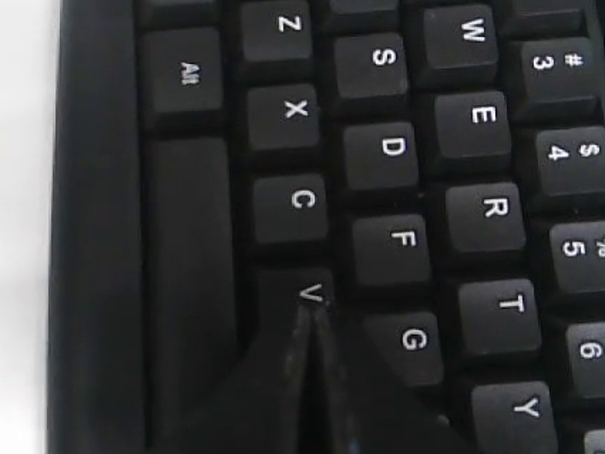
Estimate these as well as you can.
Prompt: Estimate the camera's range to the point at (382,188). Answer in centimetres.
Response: 13.8 centimetres

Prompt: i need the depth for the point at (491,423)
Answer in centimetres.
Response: 13.0 centimetres

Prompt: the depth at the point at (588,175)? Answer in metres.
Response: 0.137 metres

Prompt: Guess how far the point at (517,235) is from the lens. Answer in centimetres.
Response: 13.6 centimetres

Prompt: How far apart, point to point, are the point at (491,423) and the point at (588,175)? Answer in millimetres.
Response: 51 millimetres

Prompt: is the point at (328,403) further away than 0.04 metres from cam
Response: Yep

